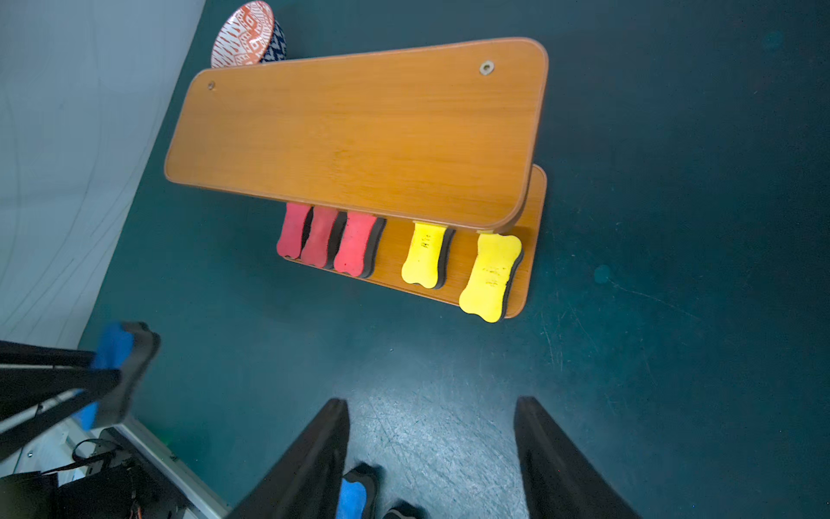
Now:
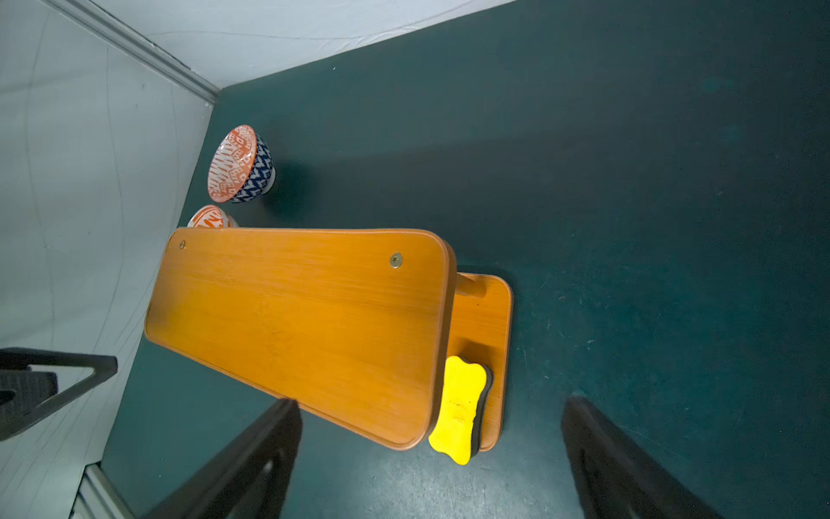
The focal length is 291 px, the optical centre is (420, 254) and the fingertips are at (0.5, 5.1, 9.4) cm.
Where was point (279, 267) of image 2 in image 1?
[341, 91]
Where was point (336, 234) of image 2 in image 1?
[413, 53]
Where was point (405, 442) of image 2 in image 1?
[495, 222]
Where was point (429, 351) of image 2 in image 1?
[524, 142]
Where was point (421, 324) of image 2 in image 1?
[515, 120]
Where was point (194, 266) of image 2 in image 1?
[229, 105]
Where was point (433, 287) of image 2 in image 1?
[530, 87]
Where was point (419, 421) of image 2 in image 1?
[512, 202]
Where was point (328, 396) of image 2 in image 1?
[406, 198]
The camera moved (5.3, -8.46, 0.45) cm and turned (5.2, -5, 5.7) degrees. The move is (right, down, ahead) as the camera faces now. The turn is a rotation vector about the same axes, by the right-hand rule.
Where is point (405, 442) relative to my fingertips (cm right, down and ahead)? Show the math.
Match in image 1: (495, 222)
Lens distortion: small
Without the rotation = (495, 222) rotated by (-5.2, 5, -5.7) degrees = (520, 239)
Shift in y = 239 - 442 = -203 px
Pixels from centre = 239 - 254 = -15 px
Depth = (focal length · move down - pixels from centre · move ahead) / shift = (291 · (-8.46) - (-15) · 0.45) / (-203) = (-2461.86 - (-6.75)) / (-203) = -2455.11 / (-203) = 12.1 cm
Right of the camera ≈ -0.6 cm
Down from the camera ≈ 7.3 cm
Offset = (right, down, depth) - fingertips = (-0.6, 7.3, 12.1) - (0.5, 5.1, 9.4) = (-1.1, 2.2, 2.7) cm
Is that point where the fingertips would close? no
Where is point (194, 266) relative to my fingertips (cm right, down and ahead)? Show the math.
Match in image 1: (229, 105)
Lens distortion: small, but non-square pixels can throw off triangulation
Depth ≈ 24.9 cm
Right of the camera = (x - centre x) · depth / focal length = (194 - 420) · 24.9 / 291 = -19.3 cm
Down from the camera = (y - centre y) · depth / focal length = (266 - 254) · 24.9 / 291 = 1.0 cm
Offset = (right, down, depth) - fingertips = (-19.3, 1.0, 24.9) - (0.5, 5.1, 9.4) = (-19.8, -4.1, 15.5) cm
Is that point where the fingertips would close? no
